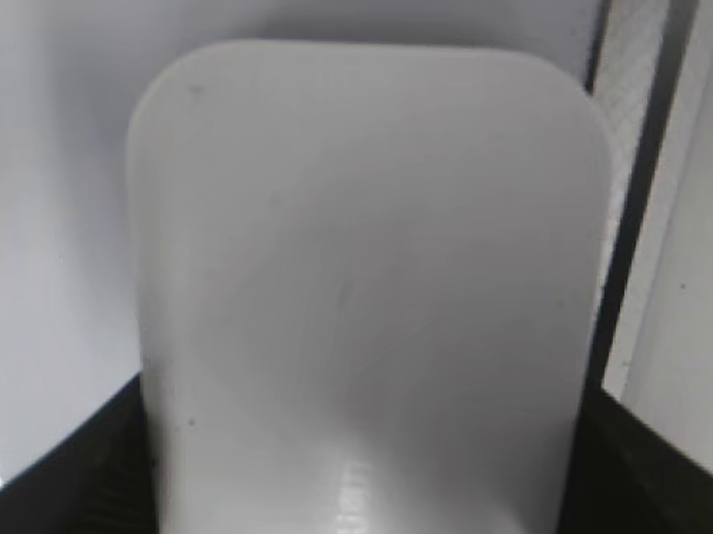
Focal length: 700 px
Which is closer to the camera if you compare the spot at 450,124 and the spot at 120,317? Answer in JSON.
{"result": "spot at 450,124"}
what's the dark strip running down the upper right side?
It looks like a narrow dark gap or groove between two pale surfaces, though I can't tell what they belong to.
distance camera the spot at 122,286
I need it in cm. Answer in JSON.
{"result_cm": 13.5}
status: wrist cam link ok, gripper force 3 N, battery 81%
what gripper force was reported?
The reported gripper force is 3 N.
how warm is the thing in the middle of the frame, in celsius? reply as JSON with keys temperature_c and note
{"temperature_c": null, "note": "can't tell temperature from a photo"}
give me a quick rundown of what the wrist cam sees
A smooth grey shape with rounded top corners fills most of the view, close up and blurry. Pale surfaces are behind it, with a dark line on the right, and dark parts that are probably the gripper show at the two lower corners.
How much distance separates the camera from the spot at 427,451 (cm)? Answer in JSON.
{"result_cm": 9.6}
